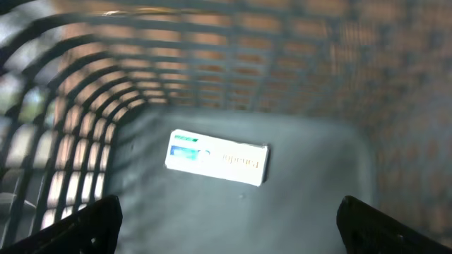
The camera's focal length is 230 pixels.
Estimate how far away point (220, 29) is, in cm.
17.2
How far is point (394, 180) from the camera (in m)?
0.283
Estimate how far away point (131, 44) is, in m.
0.193
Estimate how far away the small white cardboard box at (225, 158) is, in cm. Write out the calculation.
Actual size ≈ 13.0 cm
Edges: (168, 147), (265, 166)
Apparent size = √((265 - 168)² + (166 - 147)²) = 99 px
Depth = focal length × actual size / apparent size = 230 × 13.0 / 99 = 30.2 cm
